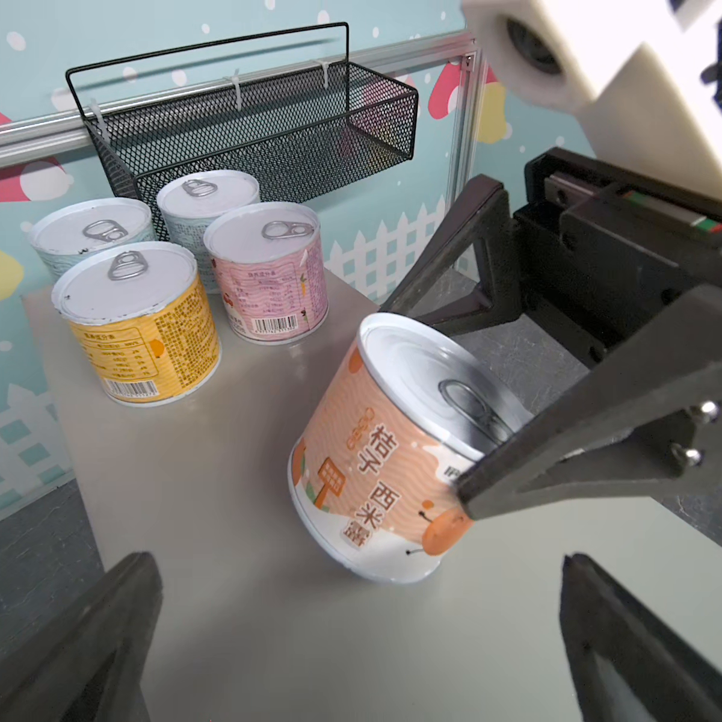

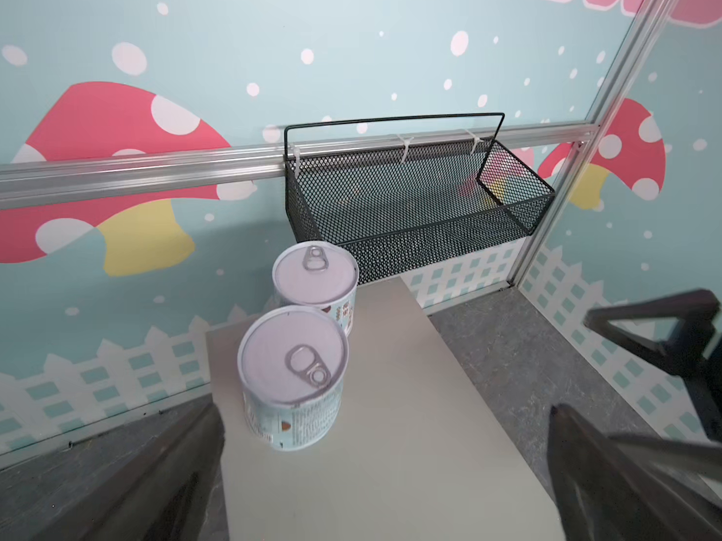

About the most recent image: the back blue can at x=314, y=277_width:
78mm.
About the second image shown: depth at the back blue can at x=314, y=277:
286mm.
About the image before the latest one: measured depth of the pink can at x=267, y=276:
244mm.
